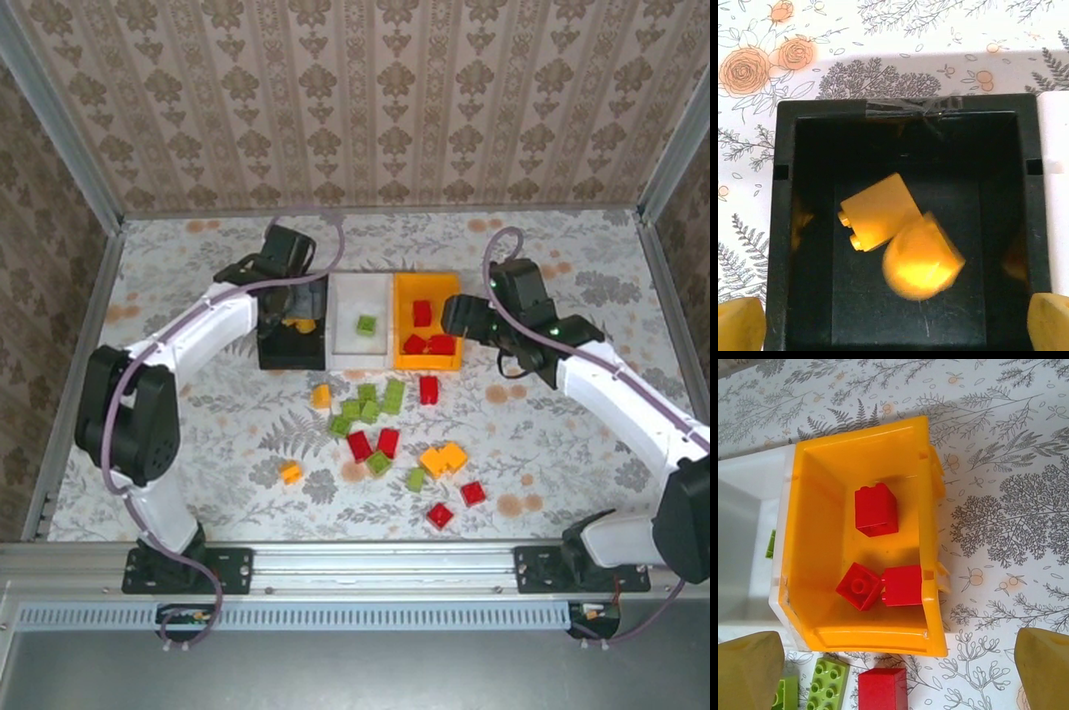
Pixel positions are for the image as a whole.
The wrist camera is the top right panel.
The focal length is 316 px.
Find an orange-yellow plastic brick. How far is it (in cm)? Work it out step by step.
Position in the image: (875, 212)
Edges: (852, 228), (911, 196)
Span in the image = sqrt((911 - 852)**2 + (228 - 196)**2) = 67 px
Real span ~ 3.8 cm
Distance from the camera = focal length * real span / span in the image = 316 * 3.8 / 67 = 17.9 cm
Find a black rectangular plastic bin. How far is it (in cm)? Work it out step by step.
Position in the image: (786, 243)
Edges: (770, 241), (1046, 241)
Span in the image = 1046 - 770 = 276 px
Real span ~ 11.8 cm
Distance from the camera = focal length * real span / span in the image = 316 * 11.8 / 276 = 13.5 cm
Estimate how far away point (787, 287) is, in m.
0.135
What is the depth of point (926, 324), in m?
0.199
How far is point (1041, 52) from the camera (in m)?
0.228
